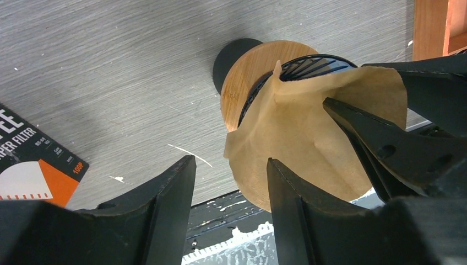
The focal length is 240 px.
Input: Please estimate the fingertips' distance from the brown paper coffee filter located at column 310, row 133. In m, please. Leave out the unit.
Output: 0.062
